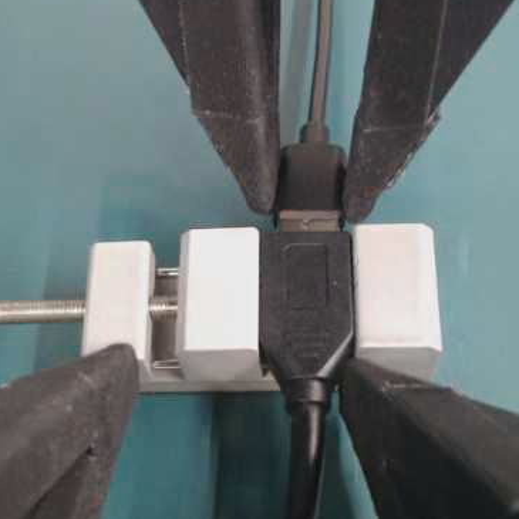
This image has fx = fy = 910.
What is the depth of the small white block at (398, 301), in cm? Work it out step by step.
Actual span: about 1.5 cm
Opposite edges: (356, 302), (439, 301)
Span in pixels = sqrt((439 - 356)^2 + (302 - 301)^2) = 83 px
Distance from the camera = focal length * actual span / span in pixels = 910 * 1.5 / 83 = 16.4 cm
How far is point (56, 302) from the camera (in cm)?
17.6
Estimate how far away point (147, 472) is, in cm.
17.6
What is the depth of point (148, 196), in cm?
20.1
